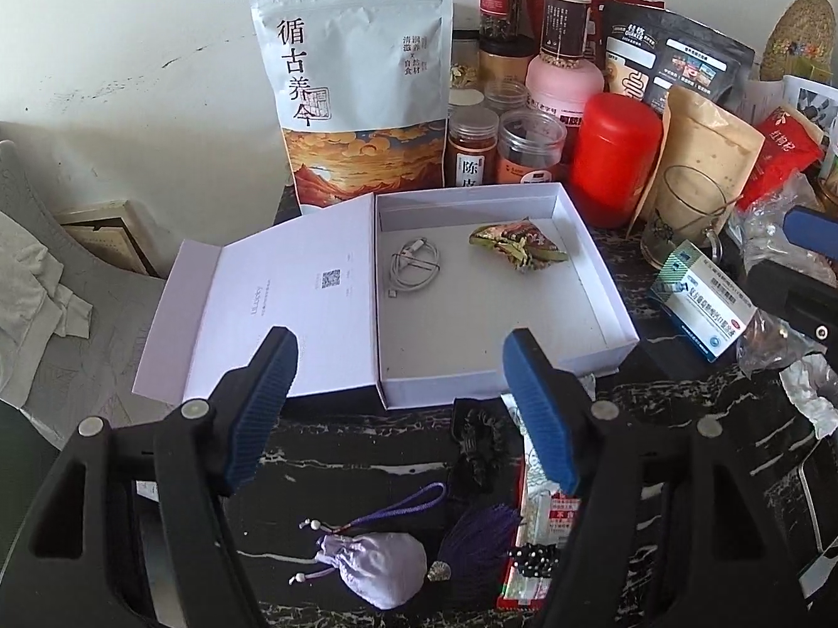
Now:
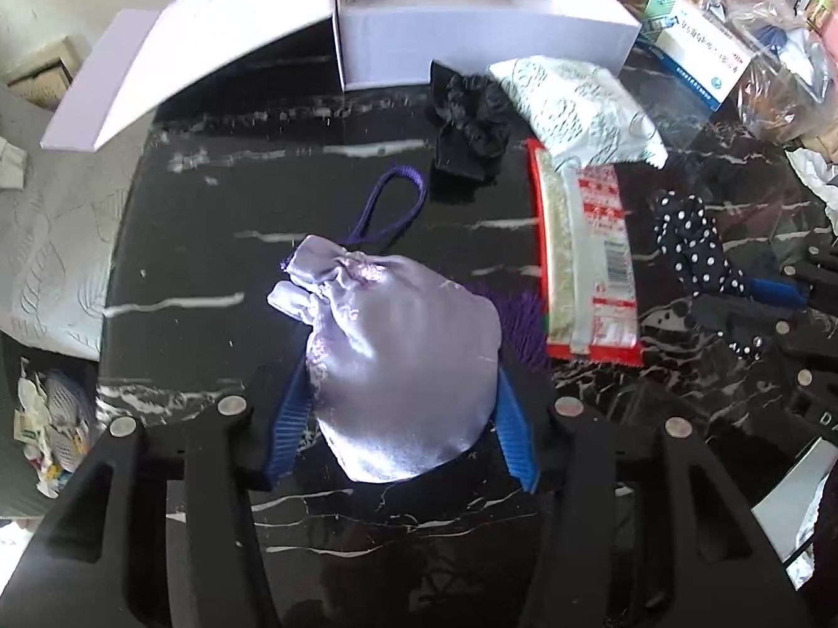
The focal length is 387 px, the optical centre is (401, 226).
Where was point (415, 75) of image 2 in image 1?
[441, 400]
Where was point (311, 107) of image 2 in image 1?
[360, 426]
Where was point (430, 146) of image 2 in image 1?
[447, 467]
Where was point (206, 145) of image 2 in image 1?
[282, 447]
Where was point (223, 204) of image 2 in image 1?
[300, 498]
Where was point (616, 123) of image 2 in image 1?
hidden
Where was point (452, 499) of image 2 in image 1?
out of view
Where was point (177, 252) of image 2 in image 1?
[269, 525]
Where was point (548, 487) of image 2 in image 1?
on the gripper
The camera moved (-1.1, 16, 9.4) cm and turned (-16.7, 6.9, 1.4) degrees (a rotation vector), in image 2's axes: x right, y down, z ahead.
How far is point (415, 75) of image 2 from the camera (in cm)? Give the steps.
In image 1: (441, 400)
Lens distortion: too large to triangulate
Depth by eye ≈ 25.1 cm
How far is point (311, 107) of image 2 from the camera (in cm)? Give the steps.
In image 1: (360, 426)
Lens distortion: too large to triangulate
Depth by eye ≈ 24.2 cm
